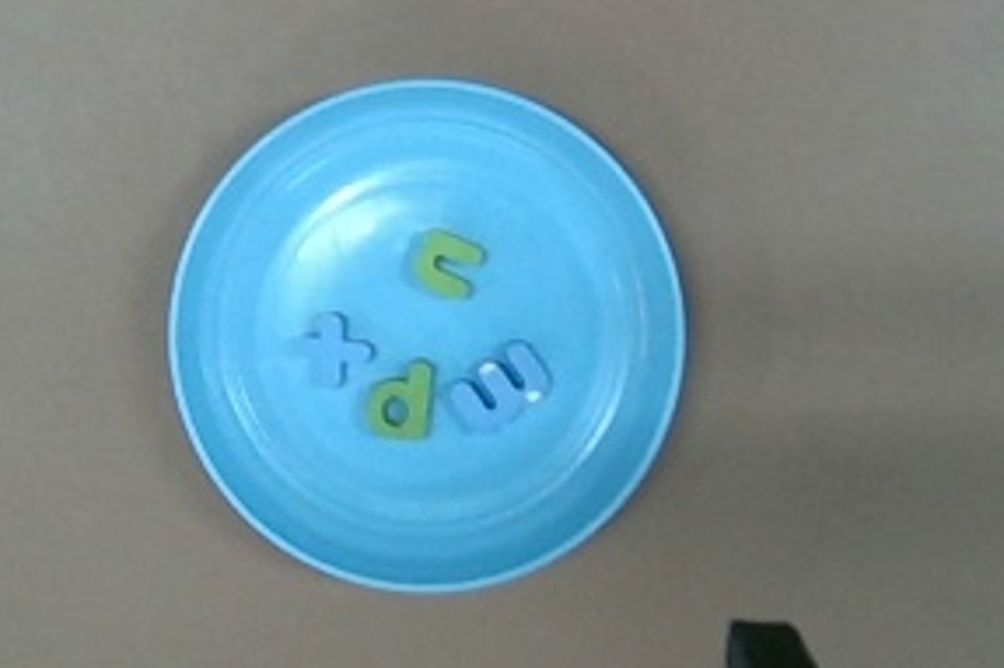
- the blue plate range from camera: 21.5 inches
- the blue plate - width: 7.8 inches
